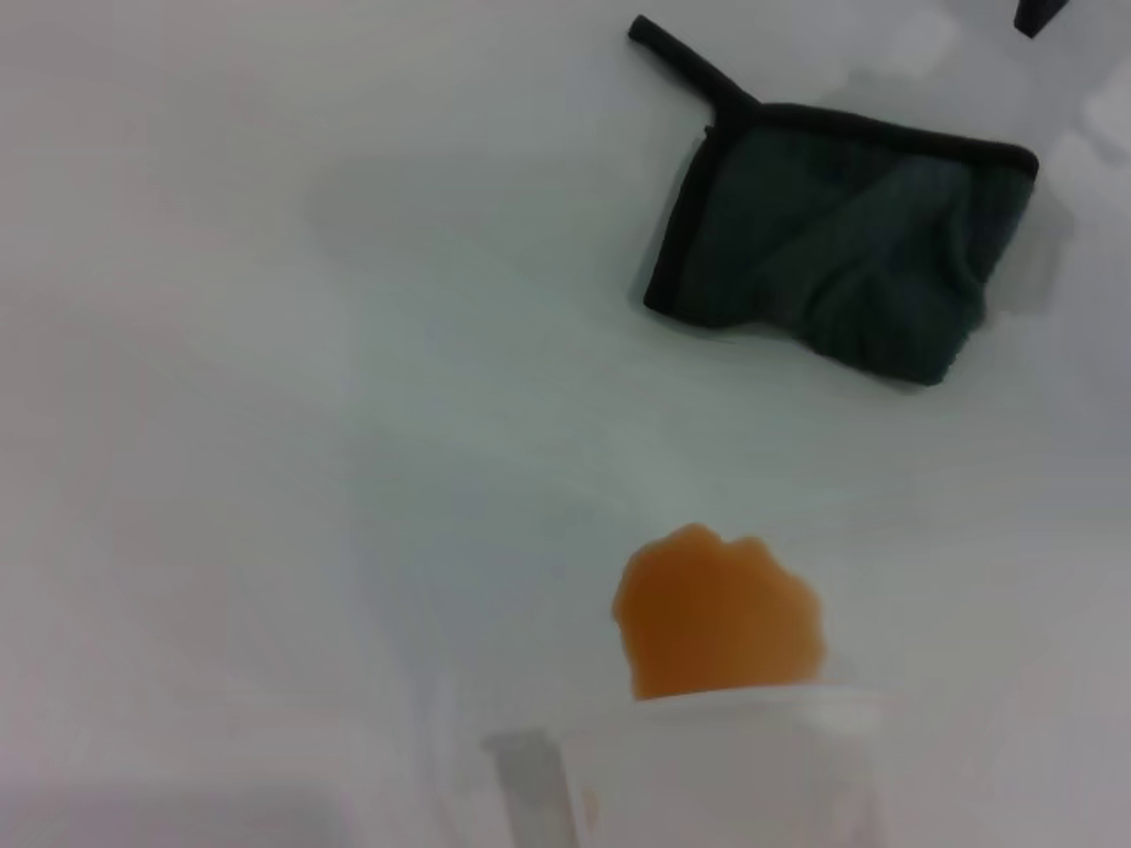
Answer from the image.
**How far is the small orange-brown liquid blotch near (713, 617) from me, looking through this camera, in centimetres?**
28.8

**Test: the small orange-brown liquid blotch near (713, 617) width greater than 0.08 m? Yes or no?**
no

